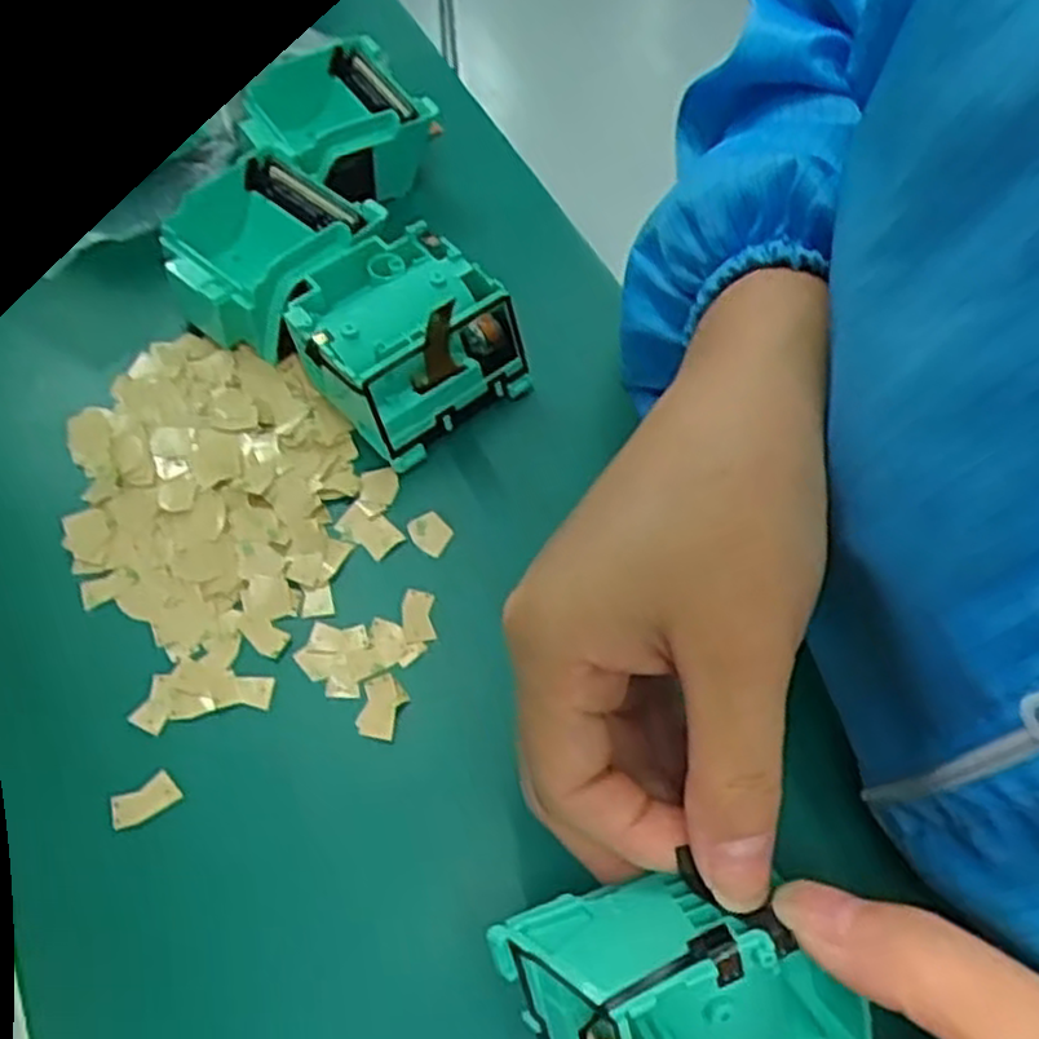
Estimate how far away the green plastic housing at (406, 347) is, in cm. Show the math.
Edges: (306, 275), (425, 457)
Real size ≈ 8.5 cm
Size in pixels = √((425 - 306)² + (457 - 275)²) = 217 px
Focal length ≈ 960 px
Distance = focal length · real size / size in pixels = 960 · 8.5 / 217 = 37.6 cm
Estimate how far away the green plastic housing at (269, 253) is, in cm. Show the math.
Edges: (314, 180), (197, 330)
Real size ≈ 7.9 cm
Size in pixels = √((314 - 197)² + (330 - 180)²) = 190 px
Distance = focal length · real size / size in pixels = 960 · 7.9 / 190 = 39.9 cm
